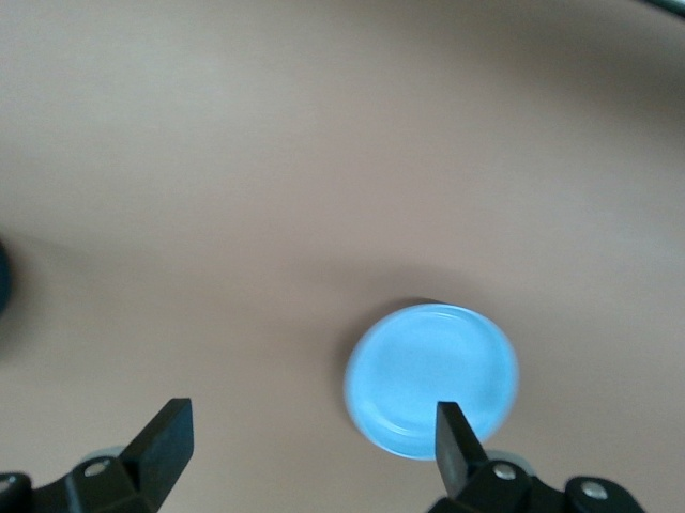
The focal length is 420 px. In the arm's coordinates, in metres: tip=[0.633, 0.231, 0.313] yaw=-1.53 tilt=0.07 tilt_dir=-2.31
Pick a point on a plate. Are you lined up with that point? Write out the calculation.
Plate: at (430, 379)
Spot straight below the gripper: (319, 265)
Error right in the image: about 0.131 m
Error up in the image: about -0.143 m
Image right, in the arm's axes = (cos(yaw), sin(yaw)) = (cos(-1.53), sin(-1.53)) = (0.041, -0.999)
Image up, in the arm's axes = (-sin(yaw), cos(yaw)) = (0.999, 0.041)
Move = error right * image right + error up * image up = 0.131 * (0.041, -0.999) + (-0.143) * (0.999, 0.041) = (-0.137, -0.137) m
New position = tip + move = (0.633, 0.231) + (-0.137, -0.137) = (0.496, 0.094) m
Distance to move = sqrt((-0.137)^2 + (-0.137)^2) = 0.194 m
Lined up (within 0.02 m)? 0.194 >= 0.02, so no
